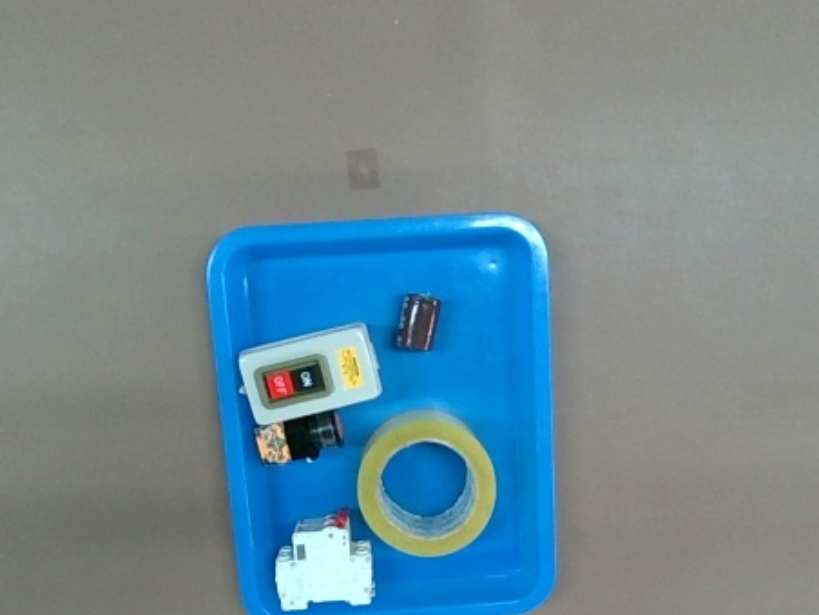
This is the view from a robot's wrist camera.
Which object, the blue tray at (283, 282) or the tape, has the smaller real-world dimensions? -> The tape
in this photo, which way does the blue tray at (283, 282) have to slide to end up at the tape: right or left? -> Right
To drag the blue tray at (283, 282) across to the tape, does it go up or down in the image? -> Down
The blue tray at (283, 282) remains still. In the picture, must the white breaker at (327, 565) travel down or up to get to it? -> Up
